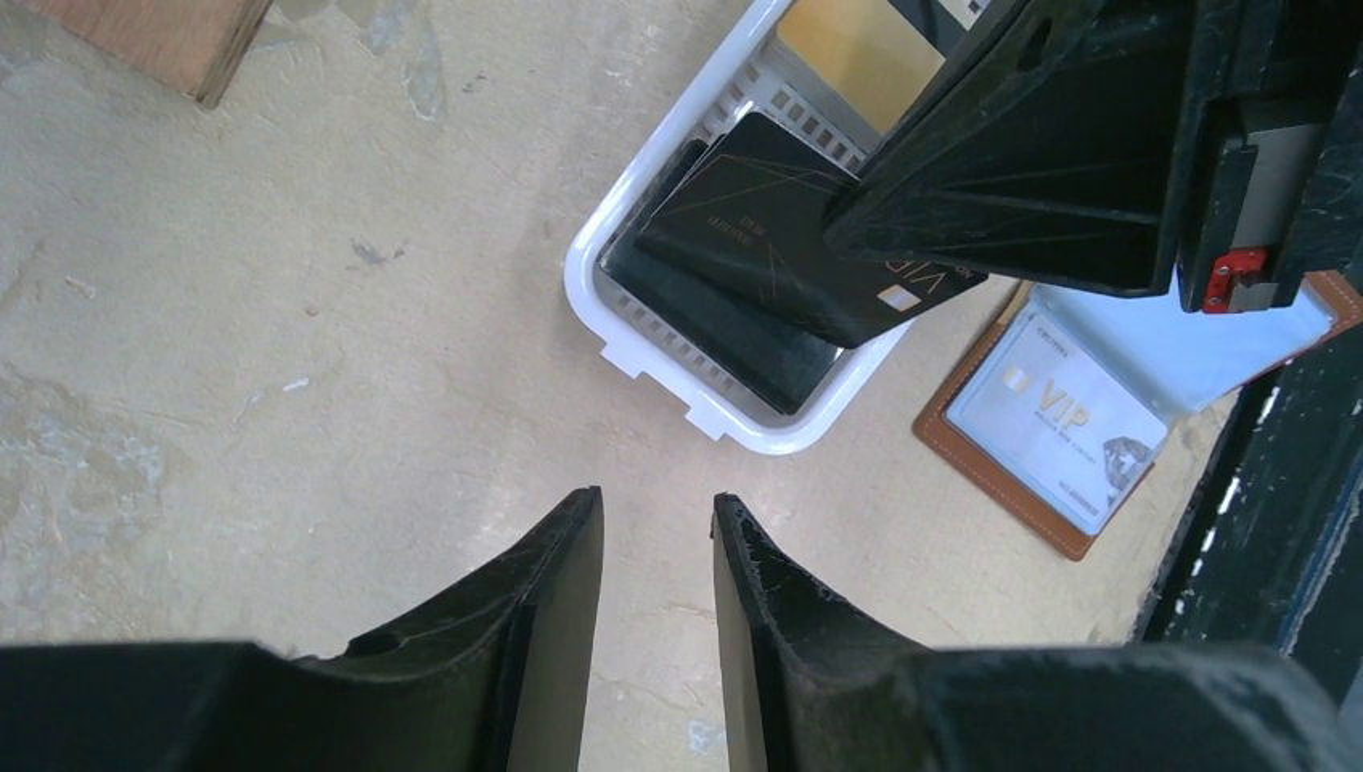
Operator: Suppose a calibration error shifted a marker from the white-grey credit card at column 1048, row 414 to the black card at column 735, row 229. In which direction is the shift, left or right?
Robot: Left
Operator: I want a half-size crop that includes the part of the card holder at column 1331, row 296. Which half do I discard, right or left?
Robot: Left
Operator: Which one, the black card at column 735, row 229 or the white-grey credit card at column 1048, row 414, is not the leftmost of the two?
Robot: The white-grey credit card
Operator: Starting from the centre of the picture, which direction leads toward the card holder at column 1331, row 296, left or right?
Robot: Right
